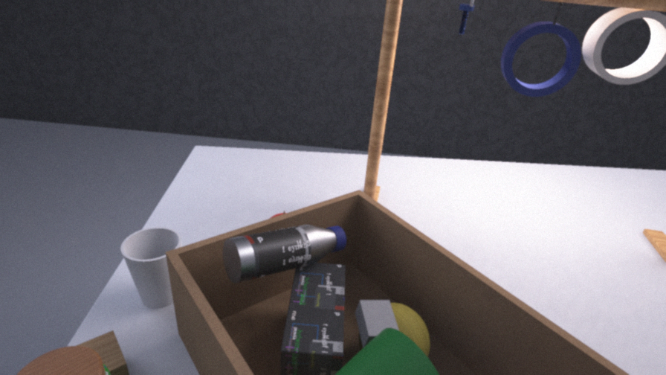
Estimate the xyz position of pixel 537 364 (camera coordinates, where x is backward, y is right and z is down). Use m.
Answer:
(-0.395, 0.193, 0.168)

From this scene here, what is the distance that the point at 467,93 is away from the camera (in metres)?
2.77

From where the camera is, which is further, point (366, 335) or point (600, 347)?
point (600, 347)

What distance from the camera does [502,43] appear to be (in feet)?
8.54

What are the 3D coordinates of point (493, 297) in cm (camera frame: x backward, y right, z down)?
(-41.7, 16.1, 11.0)

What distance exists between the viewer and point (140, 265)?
0.47 meters

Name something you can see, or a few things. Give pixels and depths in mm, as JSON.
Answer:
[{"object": "box", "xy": [314, 321], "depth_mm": 408}, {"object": "bolt", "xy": [464, 15], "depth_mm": 574}]

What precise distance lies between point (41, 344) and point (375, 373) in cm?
156.8

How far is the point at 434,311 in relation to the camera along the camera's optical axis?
1.619ft

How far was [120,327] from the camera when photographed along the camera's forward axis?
0.49m

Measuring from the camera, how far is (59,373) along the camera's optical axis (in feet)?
1.06

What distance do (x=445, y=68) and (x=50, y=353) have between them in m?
2.70

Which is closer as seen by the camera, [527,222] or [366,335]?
[366,335]

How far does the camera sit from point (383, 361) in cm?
32.6

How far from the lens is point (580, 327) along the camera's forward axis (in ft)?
1.77

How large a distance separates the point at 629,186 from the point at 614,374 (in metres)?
0.73

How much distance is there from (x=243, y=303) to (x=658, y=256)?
2.211 feet

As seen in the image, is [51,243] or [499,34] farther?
[499,34]
